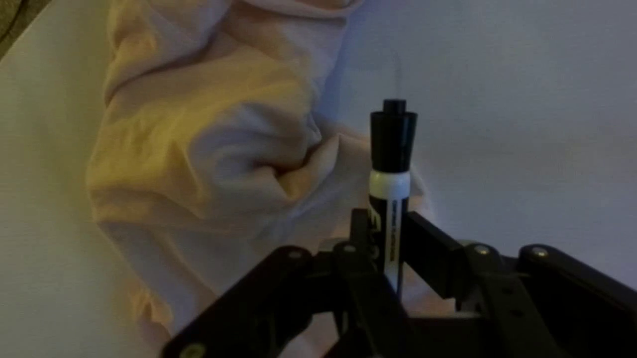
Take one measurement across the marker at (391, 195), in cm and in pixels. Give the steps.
Physical size ≈ 1.5 cm
Edges: (369, 194), (408, 197)
Apparent size = √((408 - 369)² + (197 - 194)²) = 39 px
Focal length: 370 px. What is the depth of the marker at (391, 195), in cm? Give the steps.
Depth = focal length · physical size / apparent size = 370 · 1.5 / 39 = 14.2 cm
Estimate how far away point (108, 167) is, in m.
0.200
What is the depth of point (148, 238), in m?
0.262
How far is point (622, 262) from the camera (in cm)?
19.4
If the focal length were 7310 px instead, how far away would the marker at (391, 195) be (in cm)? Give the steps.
Depth = focal length · physical size / apparent size = 7310 · 1.5 / 39 = 281.2 cm
